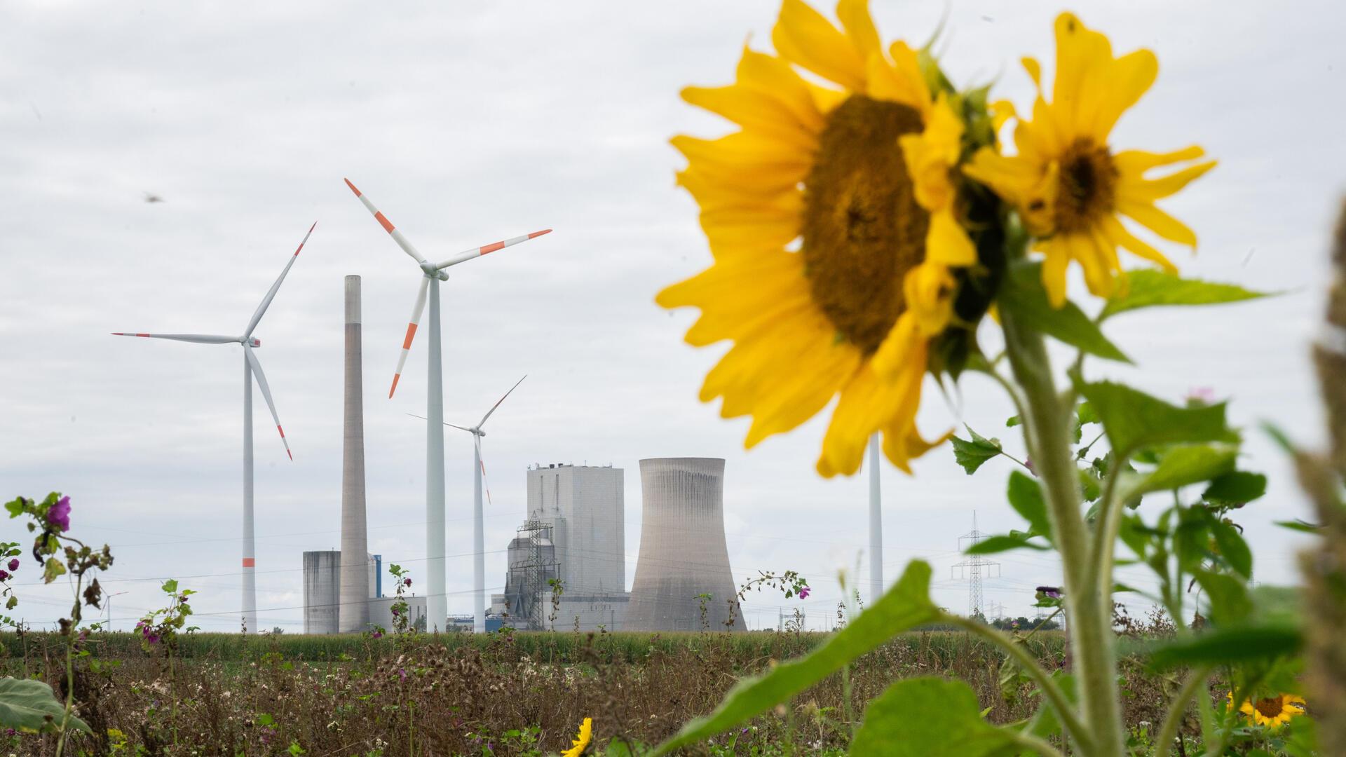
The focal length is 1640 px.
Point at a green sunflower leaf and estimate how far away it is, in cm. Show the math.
Location: (817, 660)
Edge pixels: (653, 755), (927, 590)
Span in the image = sqrt((927 - 653)^2 + (755 - 590)^2) = 320 px
True span: about 14.4 cm
Distance from the camera = focal length * true span / span in the image = 1640 * 14.4 / 320 = 73.8 cm
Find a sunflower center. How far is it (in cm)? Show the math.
Location: (861, 219)
Edge pixels: (861, 350), (867, 97)
Span in the image = sqrt((867 - 861)^2 + (350 - 97)^2) = 253 px
True span: about 11.6 cm
Distance from the camera = focal length * true span / span in the image = 1640 * 11.6 / 253 = 75.2 cm
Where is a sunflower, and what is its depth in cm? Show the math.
Location: (1088, 165)
Edge pixels: (1072, 14), (1098, 294)
Span in the image = sqrt((1098 - 1072)^2 + (294 - 14)^2) = 281 px
True span: about 12.8 cm
Distance from the camera = focal length * true span / span in the image = 1640 * 12.8 / 281 = 74.7 cm
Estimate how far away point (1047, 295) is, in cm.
74.0
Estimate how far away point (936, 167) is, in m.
0.74
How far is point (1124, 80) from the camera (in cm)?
74.7
